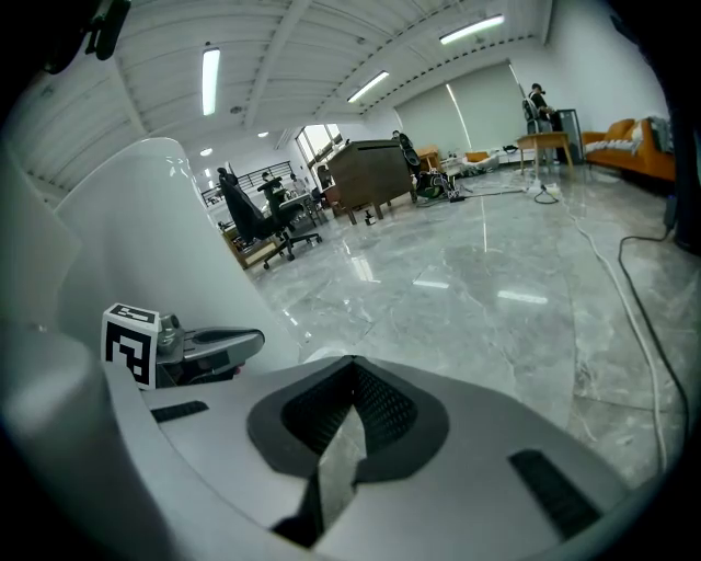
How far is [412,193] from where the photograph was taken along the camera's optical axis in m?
1.78

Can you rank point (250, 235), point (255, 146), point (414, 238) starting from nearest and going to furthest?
1. point (414, 238)
2. point (250, 235)
3. point (255, 146)

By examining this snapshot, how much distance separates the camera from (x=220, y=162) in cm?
576.4

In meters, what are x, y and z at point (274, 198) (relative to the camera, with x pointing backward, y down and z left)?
(-1.317, -0.698, 0.699)

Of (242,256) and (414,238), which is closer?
(414,238)

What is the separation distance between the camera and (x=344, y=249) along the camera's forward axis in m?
1.07

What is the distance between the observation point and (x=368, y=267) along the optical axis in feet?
2.25

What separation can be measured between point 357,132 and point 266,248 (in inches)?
209.15

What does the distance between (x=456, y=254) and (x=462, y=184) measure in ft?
6.76

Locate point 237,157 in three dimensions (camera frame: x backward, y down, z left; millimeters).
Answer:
(-6092, -5902, 5688)

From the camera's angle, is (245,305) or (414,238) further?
(414,238)

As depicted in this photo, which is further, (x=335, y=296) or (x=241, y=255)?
(x=241, y=255)

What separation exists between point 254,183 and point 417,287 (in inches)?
378.18

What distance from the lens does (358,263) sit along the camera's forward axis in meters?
0.77

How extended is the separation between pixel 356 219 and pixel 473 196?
1.40 metres

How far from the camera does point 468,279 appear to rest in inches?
14.98

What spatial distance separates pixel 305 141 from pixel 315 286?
893.4 centimetres

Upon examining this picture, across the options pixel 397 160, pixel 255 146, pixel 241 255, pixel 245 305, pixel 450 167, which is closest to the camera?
pixel 245 305

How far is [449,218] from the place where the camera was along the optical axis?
0.84 metres

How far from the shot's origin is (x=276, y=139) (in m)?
6.80

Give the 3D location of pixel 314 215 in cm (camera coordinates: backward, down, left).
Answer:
(-384.7, -150.8, 92.3)

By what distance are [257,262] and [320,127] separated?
22.804ft

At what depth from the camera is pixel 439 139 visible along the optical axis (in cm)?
341.0
